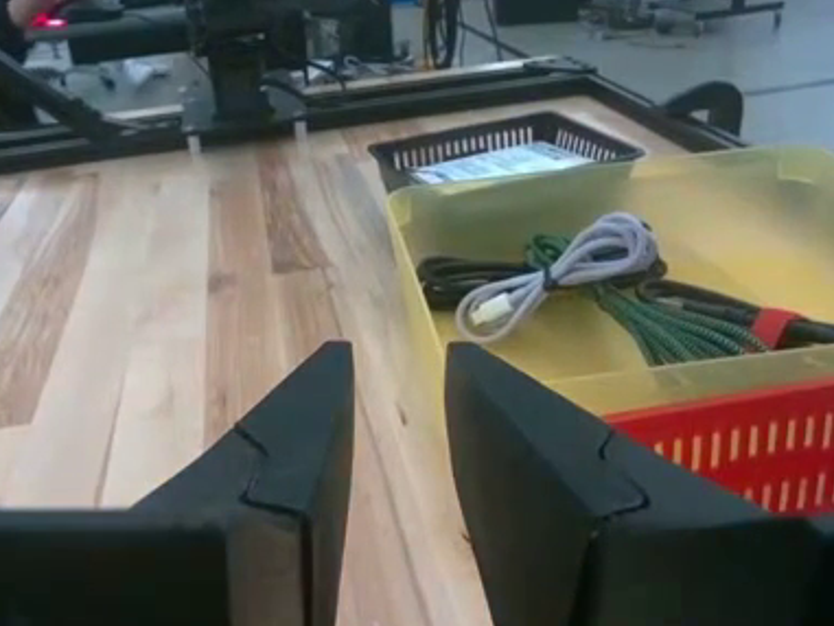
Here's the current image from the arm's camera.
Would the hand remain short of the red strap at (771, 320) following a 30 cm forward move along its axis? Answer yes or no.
no
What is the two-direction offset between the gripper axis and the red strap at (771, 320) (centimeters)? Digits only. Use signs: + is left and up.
(-19.3, -9.4)
